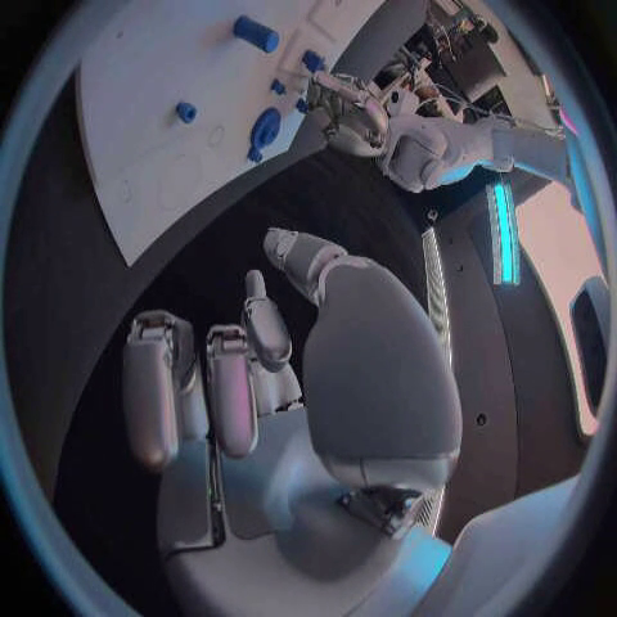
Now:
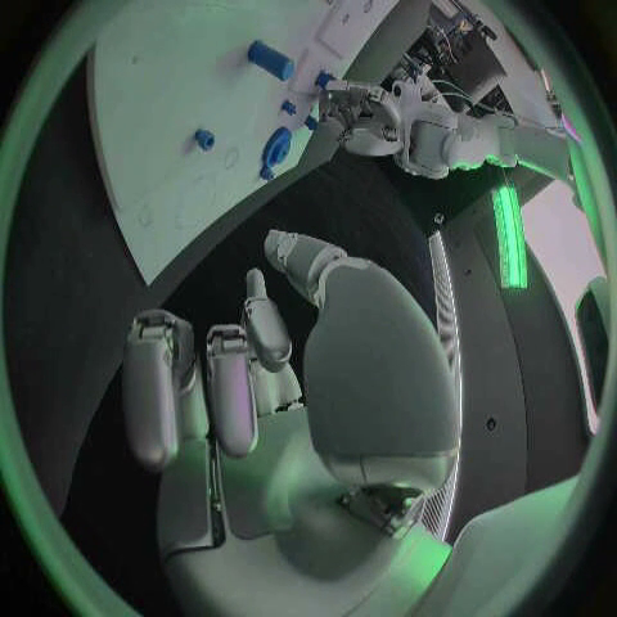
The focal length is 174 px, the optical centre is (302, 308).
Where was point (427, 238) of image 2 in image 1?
[420, 234]
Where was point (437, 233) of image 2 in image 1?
[430, 229]
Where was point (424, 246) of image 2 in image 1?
[417, 241]
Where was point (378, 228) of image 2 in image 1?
[371, 220]
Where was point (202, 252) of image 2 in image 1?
[187, 235]
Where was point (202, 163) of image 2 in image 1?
[185, 138]
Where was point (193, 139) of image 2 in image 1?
[174, 111]
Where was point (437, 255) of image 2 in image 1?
[430, 251]
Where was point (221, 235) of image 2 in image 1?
[208, 218]
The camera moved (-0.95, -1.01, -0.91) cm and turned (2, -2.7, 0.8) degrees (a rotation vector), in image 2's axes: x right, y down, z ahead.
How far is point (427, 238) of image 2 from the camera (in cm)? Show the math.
In image 1: (420, 234)
Lens distortion: too large to triangulate
Depth by eye ≈ 234.5 cm
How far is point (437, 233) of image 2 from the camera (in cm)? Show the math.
In image 1: (430, 229)
Lens distortion: too large to triangulate
Depth by eye ≈ 225.3 cm
